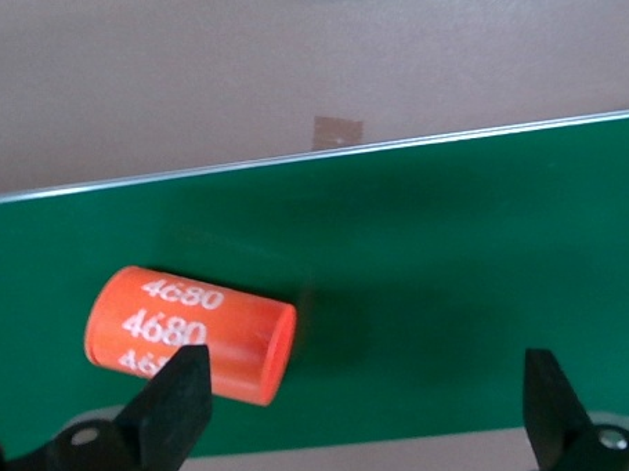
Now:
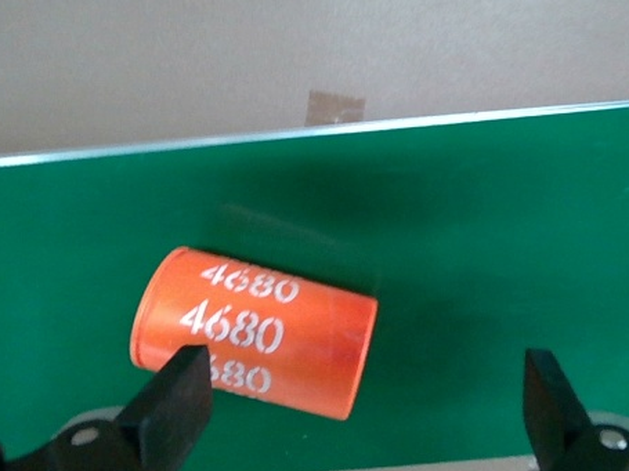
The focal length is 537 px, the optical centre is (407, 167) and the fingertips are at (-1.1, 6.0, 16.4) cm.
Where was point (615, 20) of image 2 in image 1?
[583, 40]
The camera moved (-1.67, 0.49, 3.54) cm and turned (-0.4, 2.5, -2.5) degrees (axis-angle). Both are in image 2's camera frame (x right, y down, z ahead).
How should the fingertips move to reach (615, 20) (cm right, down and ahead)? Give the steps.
In image 1: (583, 40)
Lens distortion: small
Corrected for the turn = (583, 40) rotated by (0.4, -2.5, 2.5) degrees = (563, 45)
Shift in x = 563 - 615 = -52 px
Pixels from centre = 563 - 407 = 156 px
Depth = (focal length * move right - pixels from centre * move ahead) / shift = (537 * (-1.67) - 156 * 3.54) / (-52) = (-896.79 - 552.24) / (-52) = -1449.03 / (-52) = 27.9 cm
Right of the camera ≈ 10.9 cm
Down from the camera ≈ -7.8 cm
Offset = (right, down, depth) - fingertips = (10.9, -7.8, 27.9) - (-1.1, 6.0, 16.4) = (12.0, -13.8, 11.5) cm
Would closing now pinch that exact spot? no
